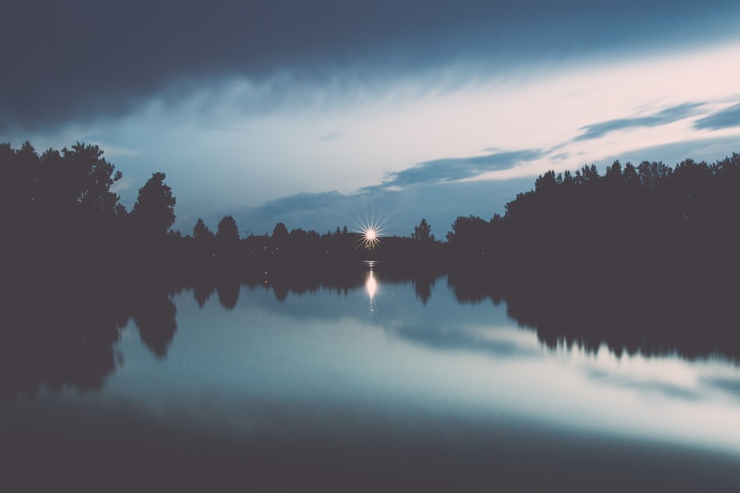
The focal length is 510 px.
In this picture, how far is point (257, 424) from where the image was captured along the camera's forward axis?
519 inches

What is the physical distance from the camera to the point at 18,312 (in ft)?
123

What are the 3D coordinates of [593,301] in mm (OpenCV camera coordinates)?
(20457, 5081, 46155)

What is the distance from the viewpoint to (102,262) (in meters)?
73.5

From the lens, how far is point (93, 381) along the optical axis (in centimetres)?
1782

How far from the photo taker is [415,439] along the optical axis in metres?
12.0

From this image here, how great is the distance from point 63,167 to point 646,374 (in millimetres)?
76460

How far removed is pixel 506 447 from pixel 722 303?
135ft

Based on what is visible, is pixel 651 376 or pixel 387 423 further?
pixel 651 376

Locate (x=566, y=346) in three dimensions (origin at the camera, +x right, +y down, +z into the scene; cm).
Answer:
(1002, 509, 2556)

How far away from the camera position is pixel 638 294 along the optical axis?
170 feet

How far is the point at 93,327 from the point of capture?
30.9 m

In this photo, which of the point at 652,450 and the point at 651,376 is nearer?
the point at 652,450

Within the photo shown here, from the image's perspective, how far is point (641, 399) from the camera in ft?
52.4

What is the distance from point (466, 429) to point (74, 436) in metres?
9.53

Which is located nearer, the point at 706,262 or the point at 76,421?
the point at 76,421

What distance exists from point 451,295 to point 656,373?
133 feet

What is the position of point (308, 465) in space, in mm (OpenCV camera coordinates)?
(-1251, 4480, 10261)

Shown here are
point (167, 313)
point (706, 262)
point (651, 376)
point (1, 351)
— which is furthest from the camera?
point (706, 262)

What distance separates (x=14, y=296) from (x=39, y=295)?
6.86 feet

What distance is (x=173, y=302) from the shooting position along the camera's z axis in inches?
1944

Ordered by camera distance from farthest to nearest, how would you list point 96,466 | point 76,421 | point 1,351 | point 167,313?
point 167,313, point 1,351, point 76,421, point 96,466

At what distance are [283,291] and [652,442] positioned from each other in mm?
57185
